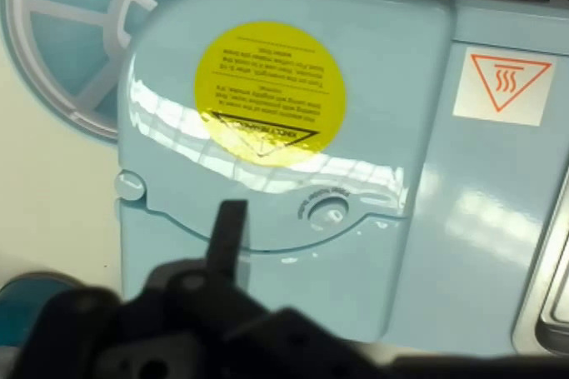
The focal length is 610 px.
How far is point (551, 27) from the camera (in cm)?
23.6
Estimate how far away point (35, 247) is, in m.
0.595
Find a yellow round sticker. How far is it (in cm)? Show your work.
Location: (270, 94)
Edge pixels: (194, 94), (346, 94)
Size in pixels = 346 - 194 = 152 px
True size: about 6.5 cm
Distance from the camera = focal length * true size / size in pixels = 610 * 6.5 / 152 = 26.1 cm
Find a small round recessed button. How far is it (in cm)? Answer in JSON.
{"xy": [329, 212], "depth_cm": 27.8}
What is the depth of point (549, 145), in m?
0.255
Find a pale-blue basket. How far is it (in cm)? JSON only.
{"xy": [116, 7], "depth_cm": 31.2}
